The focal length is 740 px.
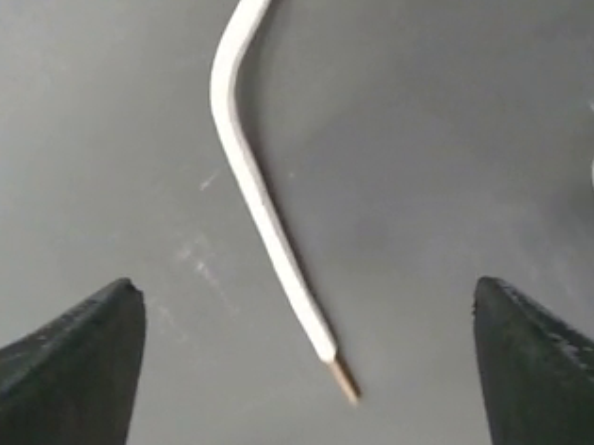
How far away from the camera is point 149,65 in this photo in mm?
180

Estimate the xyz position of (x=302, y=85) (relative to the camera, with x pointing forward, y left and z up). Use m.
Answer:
(0.171, -0.001, 0.032)

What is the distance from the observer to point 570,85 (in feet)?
0.495

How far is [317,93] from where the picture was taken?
6.70 inches

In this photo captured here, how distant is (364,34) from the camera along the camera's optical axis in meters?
0.159

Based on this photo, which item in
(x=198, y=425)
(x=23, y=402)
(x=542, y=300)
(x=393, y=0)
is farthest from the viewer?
(x=198, y=425)

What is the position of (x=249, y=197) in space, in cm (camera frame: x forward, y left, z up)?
(19.0, 1.2, 0.7)

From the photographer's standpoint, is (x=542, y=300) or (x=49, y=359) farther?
(x=542, y=300)

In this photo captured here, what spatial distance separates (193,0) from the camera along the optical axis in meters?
0.168

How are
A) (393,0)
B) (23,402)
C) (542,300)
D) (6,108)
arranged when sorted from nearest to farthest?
(23,402) → (393,0) → (542,300) → (6,108)

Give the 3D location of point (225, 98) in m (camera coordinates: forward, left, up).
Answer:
(0.176, 0.017, 0.029)

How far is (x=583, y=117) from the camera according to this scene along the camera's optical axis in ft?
0.504

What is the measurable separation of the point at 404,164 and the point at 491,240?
2.8 centimetres

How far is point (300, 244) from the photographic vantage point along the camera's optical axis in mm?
196

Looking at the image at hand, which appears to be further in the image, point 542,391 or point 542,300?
point 542,300

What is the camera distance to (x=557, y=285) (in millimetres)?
178

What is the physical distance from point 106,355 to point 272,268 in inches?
3.40

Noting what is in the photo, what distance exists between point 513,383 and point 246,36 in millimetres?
95

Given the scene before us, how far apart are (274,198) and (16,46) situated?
7.7cm

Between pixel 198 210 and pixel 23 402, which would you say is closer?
pixel 23 402

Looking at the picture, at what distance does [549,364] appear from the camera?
101 mm

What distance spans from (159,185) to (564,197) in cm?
10.4
